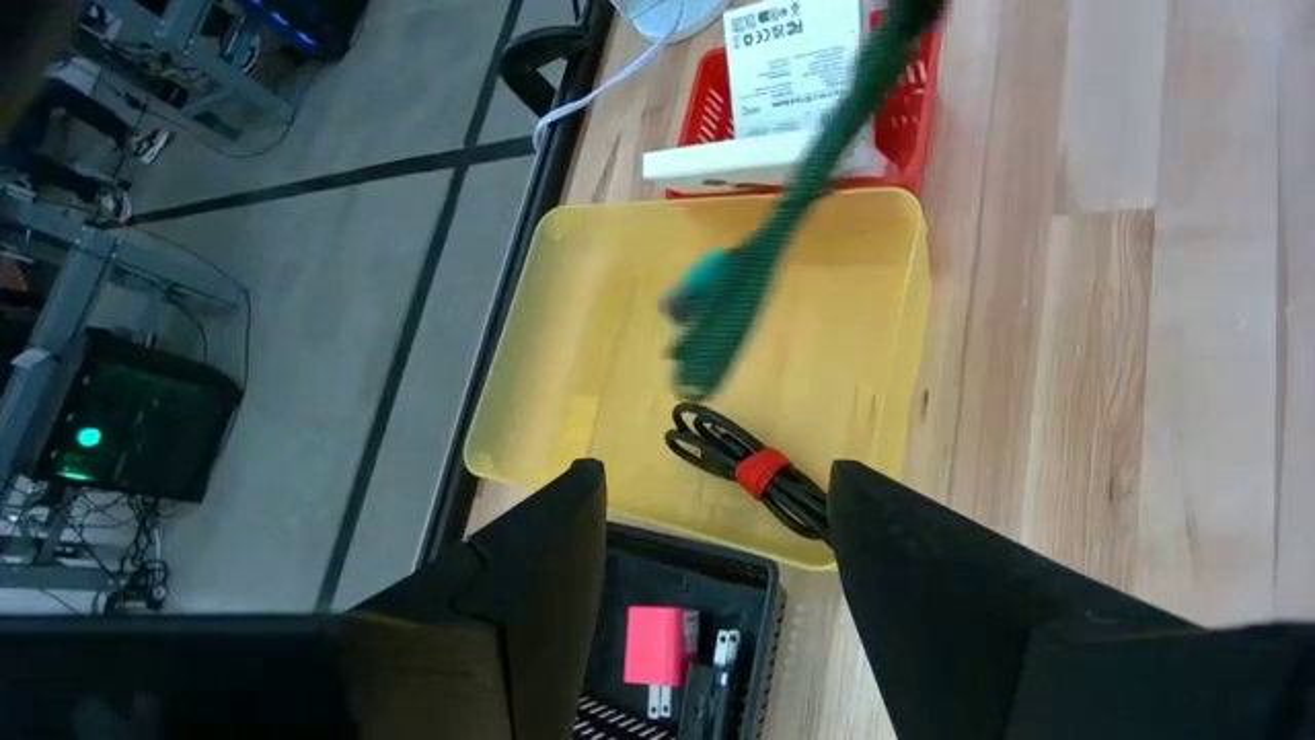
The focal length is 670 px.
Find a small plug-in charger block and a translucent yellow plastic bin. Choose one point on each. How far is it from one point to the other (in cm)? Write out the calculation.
Small plug-in charger block: pixel (660, 625), depth ≈ 35.3 cm
Translucent yellow plastic bin: pixel (578, 401), depth ≈ 47.2 cm
Difference across the image ≈ 12.9 cm
Depth difference = 47.2 - 35.3 = 11.9 cm
Distance = √(difference across the image² + depth difference²) = √(12.9² + 11.9²) = 17.6 cm
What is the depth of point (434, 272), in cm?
209.7
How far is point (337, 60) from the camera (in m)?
2.980
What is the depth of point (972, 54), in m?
0.396
